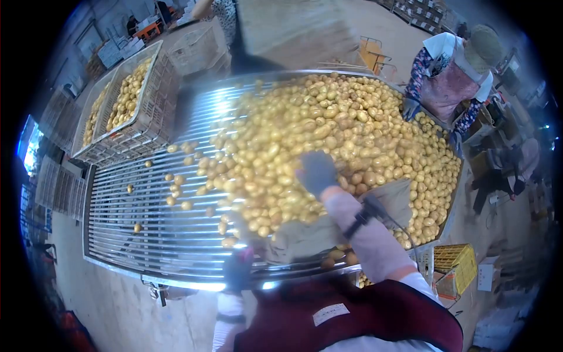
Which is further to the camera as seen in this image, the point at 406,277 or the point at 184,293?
the point at 184,293

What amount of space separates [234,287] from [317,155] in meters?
0.40

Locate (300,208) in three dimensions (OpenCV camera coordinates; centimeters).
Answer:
(3.0, 9.0, 58.3)

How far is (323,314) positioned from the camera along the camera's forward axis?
0.815ft

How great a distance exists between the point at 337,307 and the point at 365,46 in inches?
68.45

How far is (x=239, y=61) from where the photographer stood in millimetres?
1011

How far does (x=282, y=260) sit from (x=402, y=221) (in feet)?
1.40

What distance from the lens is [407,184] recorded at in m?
0.52

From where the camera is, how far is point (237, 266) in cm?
41.1

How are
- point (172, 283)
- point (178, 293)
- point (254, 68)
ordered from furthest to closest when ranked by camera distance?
point (254, 68) → point (178, 293) → point (172, 283)

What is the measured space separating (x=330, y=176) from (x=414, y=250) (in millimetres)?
477

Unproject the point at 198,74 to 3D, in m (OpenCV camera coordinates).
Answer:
(-0.817, -0.924, 1.220)

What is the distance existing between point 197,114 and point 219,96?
15.4 centimetres

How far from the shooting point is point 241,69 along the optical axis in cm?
106.9

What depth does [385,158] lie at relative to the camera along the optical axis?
1.916ft

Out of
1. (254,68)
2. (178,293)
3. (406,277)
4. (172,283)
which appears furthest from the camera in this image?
(254,68)

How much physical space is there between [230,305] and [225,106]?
801 millimetres

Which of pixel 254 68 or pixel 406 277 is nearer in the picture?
pixel 406 277

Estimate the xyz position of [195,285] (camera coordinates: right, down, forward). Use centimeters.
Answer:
(-33.5, 36.8, 48.4)

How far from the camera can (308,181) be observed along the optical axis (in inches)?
17.44

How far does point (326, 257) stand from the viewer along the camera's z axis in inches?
21.76

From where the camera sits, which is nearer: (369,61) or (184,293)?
(184,293)

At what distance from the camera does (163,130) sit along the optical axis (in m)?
0.64
